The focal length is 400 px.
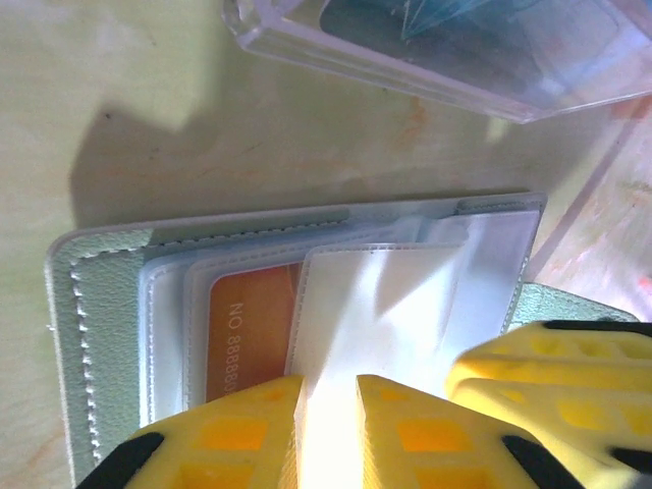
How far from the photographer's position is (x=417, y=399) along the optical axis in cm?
7.6

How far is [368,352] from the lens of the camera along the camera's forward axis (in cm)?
10.7

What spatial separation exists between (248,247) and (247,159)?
17 mm

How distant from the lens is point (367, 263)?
0.307 ft

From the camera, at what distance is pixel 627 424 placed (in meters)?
0.090

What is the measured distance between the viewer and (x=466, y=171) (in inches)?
4.74

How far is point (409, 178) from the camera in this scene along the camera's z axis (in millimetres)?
105

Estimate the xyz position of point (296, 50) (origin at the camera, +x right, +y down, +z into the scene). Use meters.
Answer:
(-0.005, -0.035, 0.071)

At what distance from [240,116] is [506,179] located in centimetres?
10.2

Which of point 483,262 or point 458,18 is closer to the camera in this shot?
point 458,18

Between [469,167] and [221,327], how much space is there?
0.285 feet

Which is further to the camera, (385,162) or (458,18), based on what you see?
(385,162)

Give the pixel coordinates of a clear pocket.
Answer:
[387,306]

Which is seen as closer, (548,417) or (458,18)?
(458,18)

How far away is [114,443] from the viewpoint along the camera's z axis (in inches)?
3.05

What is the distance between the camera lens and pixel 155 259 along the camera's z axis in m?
0.070

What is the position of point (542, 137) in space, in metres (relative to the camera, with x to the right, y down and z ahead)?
(0.077, -0.038, 0.142)

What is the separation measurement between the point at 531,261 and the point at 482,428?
0.132 metres

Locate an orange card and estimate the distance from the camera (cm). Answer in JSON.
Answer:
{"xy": [250, 336], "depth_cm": 7.9}
